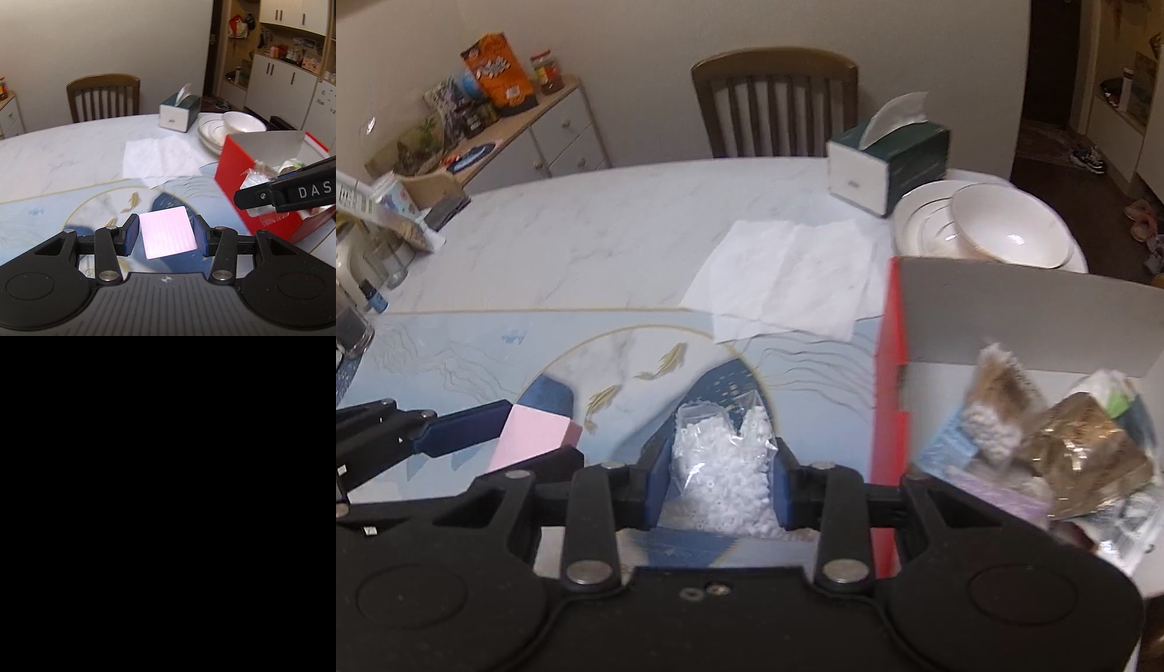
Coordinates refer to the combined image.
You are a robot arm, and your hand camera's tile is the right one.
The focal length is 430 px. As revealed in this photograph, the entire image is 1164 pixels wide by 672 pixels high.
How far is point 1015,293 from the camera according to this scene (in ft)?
0.86

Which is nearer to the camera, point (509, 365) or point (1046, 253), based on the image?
point (1046, 253)

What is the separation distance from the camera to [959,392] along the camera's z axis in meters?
0.31

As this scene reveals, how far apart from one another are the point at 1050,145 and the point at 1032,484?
2.75 metres

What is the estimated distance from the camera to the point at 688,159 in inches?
50.25

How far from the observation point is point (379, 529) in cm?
9.2

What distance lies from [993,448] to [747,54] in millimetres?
1086

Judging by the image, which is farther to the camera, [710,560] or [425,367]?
[425,367]

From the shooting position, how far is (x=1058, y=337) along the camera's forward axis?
280 millimetres

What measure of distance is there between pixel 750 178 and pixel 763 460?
1.620 feet

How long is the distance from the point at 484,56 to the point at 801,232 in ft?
3.45

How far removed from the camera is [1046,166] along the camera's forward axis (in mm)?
1881

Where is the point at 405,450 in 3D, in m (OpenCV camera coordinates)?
(-0.157, 0.052, 0.148)

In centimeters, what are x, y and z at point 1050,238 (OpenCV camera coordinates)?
(26.1, -8.5, 30.5)

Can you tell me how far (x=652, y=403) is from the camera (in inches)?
13.62

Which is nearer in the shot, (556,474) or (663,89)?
(556,474)

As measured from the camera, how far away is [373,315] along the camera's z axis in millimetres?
511

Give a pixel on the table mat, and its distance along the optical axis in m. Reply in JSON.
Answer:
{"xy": [454, 348], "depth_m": 0.425}
